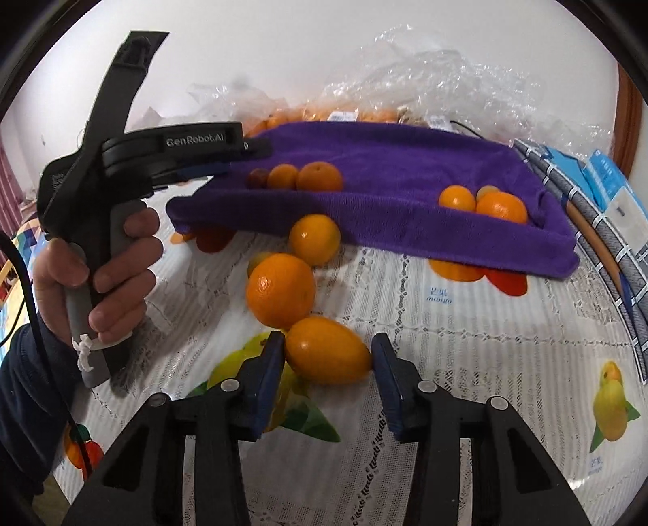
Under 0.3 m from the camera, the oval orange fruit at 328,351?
Yes.
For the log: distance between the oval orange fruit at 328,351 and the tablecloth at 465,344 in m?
Just about 0.082 m.
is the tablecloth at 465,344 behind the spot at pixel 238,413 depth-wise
Yes.
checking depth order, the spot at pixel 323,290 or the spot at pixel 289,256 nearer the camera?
The spot at pixel 289,256 is nearer.
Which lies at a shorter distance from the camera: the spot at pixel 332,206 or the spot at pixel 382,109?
The spot at pixel 332,206 is nearer the lens.
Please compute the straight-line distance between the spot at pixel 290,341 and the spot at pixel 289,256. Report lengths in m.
It's about 0.049 m.
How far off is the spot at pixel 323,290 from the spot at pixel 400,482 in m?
Best guess: 0.122 m.
